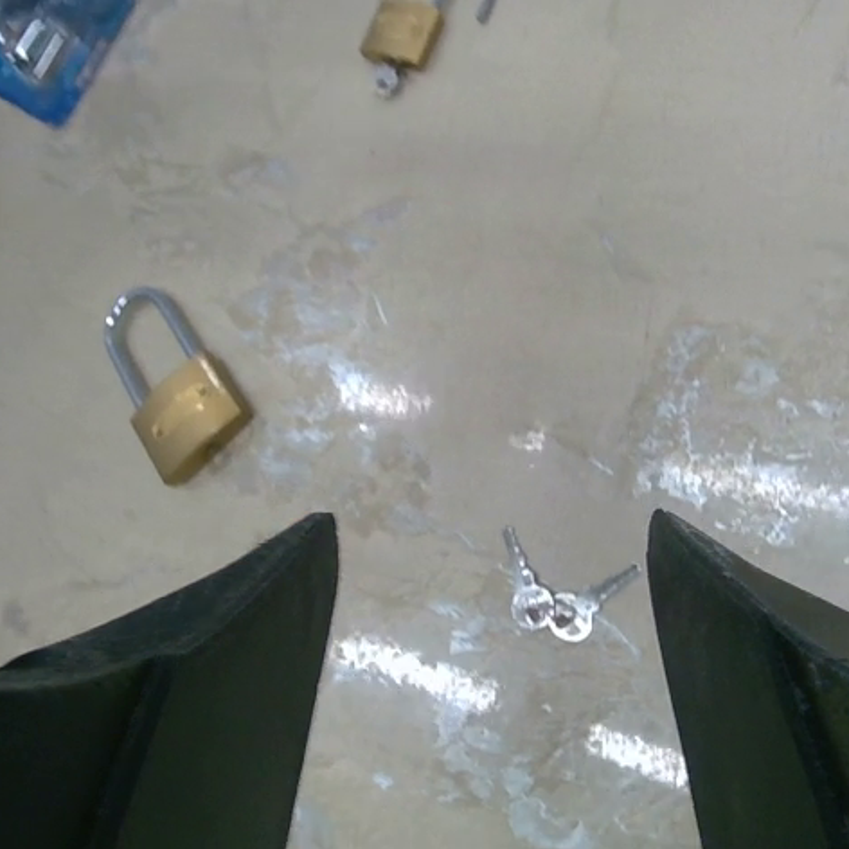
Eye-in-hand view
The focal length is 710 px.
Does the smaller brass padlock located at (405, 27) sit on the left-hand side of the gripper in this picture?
Yep.
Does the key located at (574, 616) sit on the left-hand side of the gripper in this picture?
Nope.
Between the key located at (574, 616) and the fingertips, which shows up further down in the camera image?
The key located at (574, 616).
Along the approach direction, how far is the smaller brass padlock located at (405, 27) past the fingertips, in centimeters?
31.4
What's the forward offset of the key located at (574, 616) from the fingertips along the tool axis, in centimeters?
5.0
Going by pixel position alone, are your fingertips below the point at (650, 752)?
Nope.
